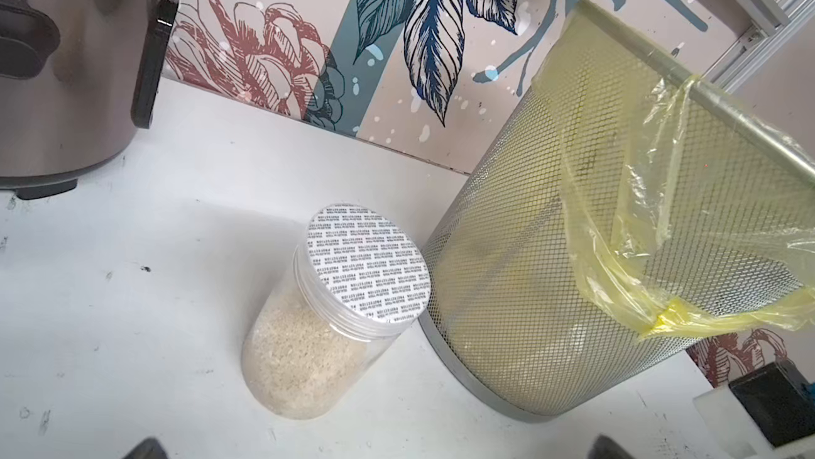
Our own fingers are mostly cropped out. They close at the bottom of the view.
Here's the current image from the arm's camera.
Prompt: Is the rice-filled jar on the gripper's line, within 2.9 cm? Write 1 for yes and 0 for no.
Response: 0

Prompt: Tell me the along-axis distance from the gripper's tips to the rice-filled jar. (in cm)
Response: 12.2

